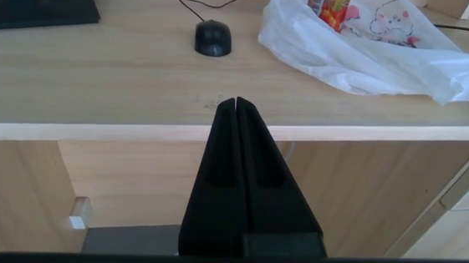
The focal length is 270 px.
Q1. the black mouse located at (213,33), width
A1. 4.9 centimetres

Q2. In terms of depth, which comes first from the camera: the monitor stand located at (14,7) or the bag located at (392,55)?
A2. The bag

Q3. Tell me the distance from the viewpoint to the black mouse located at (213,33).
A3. 37.5 centimetres

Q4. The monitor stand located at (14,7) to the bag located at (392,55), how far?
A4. 54.0 centimetres

